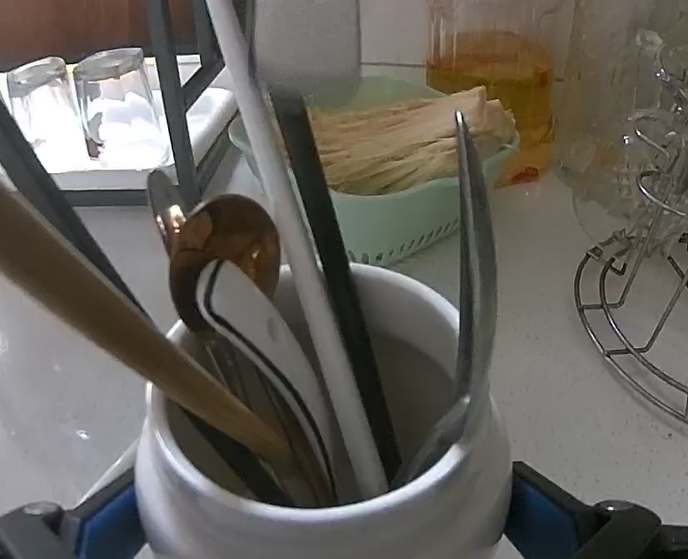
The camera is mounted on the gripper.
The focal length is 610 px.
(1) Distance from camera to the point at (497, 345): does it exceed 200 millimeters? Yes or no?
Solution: yes
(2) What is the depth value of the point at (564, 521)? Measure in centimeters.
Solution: 9.6 centimeters
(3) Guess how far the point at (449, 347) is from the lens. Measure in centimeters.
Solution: 12.3 centimeters
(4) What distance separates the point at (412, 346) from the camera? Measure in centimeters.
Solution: 13.1 centimeters
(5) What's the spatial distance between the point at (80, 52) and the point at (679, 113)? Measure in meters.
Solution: 0.417 meters
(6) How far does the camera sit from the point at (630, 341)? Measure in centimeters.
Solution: 30.0 centimeters
